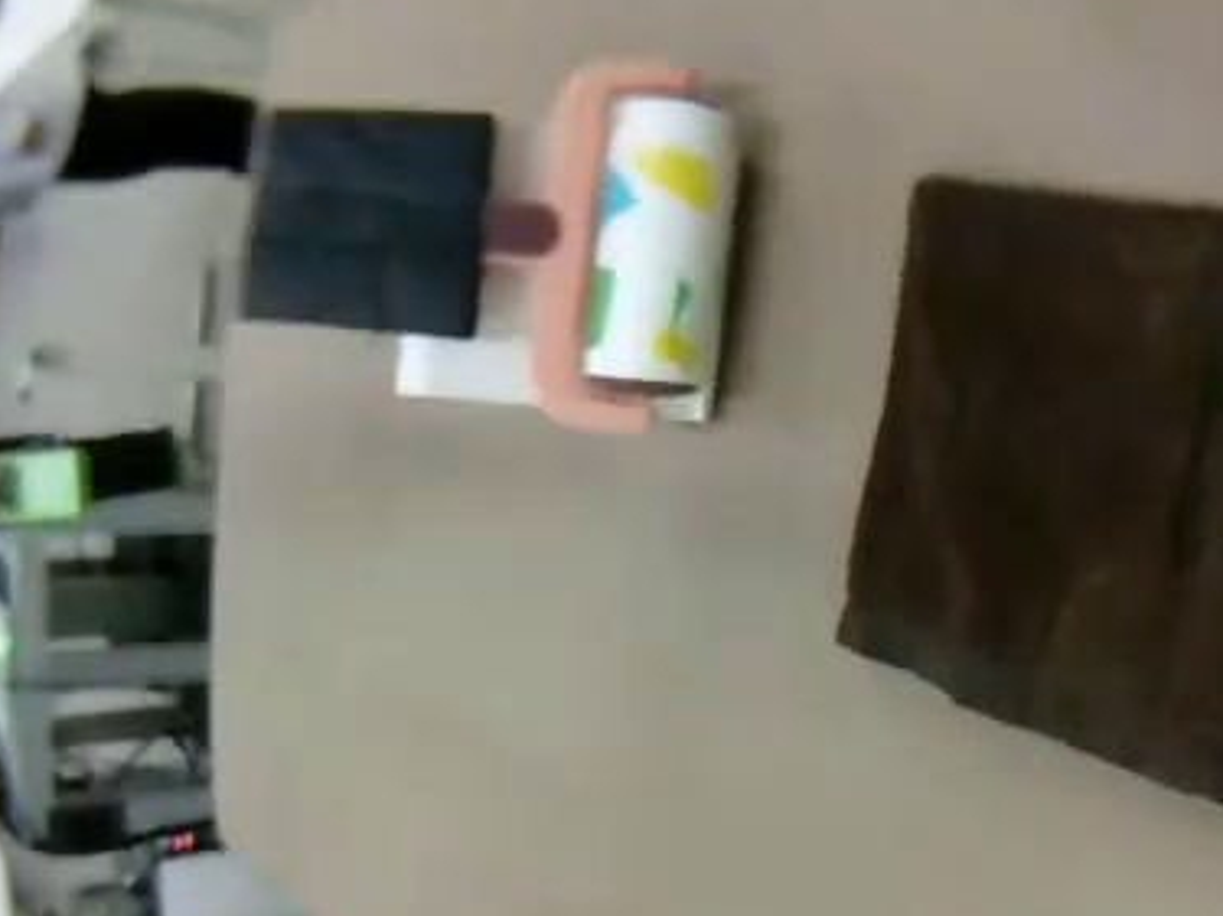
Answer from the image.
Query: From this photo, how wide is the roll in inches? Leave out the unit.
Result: 1.8
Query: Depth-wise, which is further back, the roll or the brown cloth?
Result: roll
